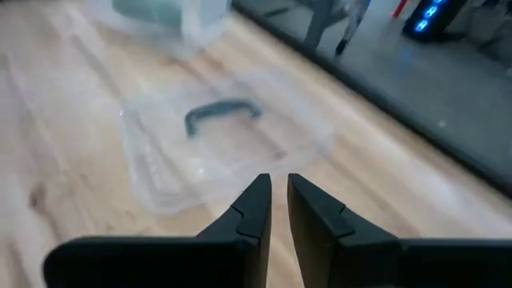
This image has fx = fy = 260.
Determine the left-right offset of the black handle from the fingertips. Use metres. Reply in plain English.
Answer:
The lateral offset of the black handle from the gripper fingertips is 0.064 m left.
How far in front of the tool tip does the black handle sit along the tool axis, ignoring sideways offset in metres? Reply in plain English.
Answer:
The fingertips would draw level with the black handle after a forward move of 0.285 m.
